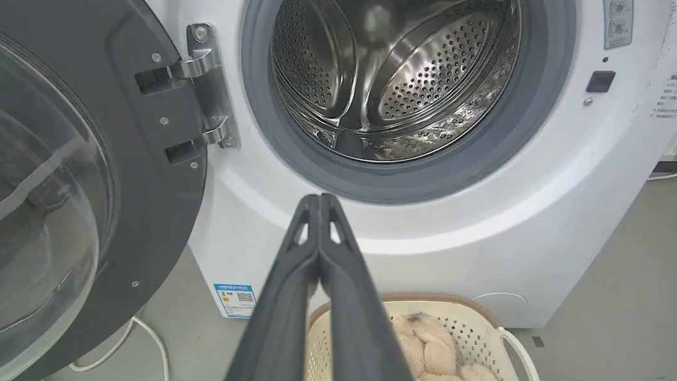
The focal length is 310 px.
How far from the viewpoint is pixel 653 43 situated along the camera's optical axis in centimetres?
28.0

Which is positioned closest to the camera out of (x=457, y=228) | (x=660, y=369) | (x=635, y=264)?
(x=457, y=228)

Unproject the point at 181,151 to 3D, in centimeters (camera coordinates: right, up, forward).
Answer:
(-16.7, 4.1, 31.8)

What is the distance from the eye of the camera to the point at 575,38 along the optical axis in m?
0.296

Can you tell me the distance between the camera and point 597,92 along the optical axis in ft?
1.058

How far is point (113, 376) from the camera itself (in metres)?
0.549

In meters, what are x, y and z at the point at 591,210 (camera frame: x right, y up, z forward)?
(0.320, -0.026, 0.394)

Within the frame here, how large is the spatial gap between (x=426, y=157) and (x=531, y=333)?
0.426m

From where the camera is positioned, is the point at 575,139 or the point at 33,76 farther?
the point at 575,139

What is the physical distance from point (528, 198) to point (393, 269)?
21.1cm

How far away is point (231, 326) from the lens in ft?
2.032

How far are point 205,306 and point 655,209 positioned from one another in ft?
3.923

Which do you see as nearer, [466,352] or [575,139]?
[575,139]

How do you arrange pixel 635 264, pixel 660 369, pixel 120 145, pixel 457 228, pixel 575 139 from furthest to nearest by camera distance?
pixel 635 264 > pixel 660 369 > pixel 457 228 > pixel 575 139 > pixel 120 145

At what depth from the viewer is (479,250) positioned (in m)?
0.447

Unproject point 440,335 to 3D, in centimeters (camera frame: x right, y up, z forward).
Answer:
(16.3, -23.4, 50.6)

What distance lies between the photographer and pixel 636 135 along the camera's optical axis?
0.329 meters

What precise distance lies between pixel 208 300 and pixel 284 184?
406 mm

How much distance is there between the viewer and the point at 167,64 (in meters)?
0.266

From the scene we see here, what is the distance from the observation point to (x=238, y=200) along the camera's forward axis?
0.413 meters

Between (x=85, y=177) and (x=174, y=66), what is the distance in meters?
0.126

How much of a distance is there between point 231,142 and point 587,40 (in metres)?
0.394

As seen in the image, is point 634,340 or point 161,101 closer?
point 161,101
